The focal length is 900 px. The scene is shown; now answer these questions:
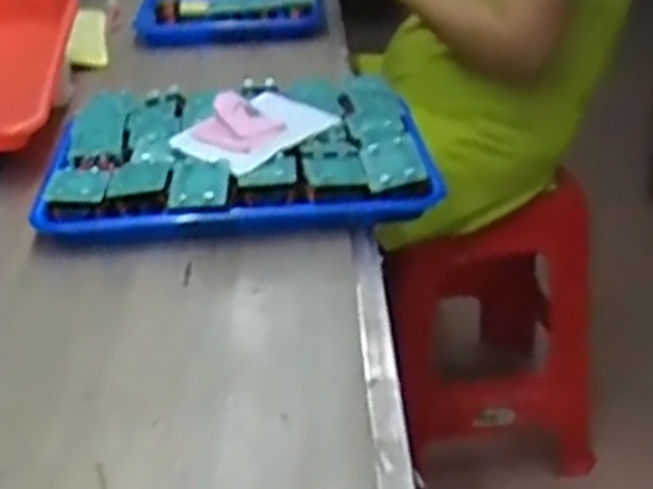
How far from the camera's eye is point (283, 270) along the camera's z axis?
714 millimetres

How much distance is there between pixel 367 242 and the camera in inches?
29.25

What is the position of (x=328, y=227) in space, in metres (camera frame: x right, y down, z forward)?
(0.002, -0.014, 0.753)

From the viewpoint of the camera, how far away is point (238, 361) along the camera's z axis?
59.8 cm

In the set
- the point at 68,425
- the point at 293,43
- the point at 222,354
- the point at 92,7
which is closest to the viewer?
the point at 68,425

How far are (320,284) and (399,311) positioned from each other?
1095 millimetres

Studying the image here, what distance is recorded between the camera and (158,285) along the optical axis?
2.224 feet

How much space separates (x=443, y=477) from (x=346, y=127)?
90.6cm

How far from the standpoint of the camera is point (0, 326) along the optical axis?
64.0 centimetres

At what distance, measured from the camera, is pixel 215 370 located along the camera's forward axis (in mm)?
591

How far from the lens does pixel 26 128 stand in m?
0.833

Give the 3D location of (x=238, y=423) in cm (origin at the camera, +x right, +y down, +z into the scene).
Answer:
(-5.3, 10.8, 54.1)

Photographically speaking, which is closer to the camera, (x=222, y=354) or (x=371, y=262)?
(x=222, y=354)

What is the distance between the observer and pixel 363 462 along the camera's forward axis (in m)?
0.502

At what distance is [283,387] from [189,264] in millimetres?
174

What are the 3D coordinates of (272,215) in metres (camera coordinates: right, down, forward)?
(-0.044, -0.024, 0.735)

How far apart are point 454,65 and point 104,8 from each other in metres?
0.576

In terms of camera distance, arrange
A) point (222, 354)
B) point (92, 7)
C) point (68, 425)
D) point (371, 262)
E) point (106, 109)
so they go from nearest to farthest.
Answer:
point (68, 425), point (222, 354), point (371, 262), point (106, 109), point (92, 7)

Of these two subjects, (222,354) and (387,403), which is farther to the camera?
(222,354)

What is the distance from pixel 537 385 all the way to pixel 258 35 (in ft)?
2.321

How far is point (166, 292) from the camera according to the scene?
669 mm

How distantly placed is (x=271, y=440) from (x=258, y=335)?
11.4cm

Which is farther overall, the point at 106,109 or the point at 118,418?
the point at 106,109
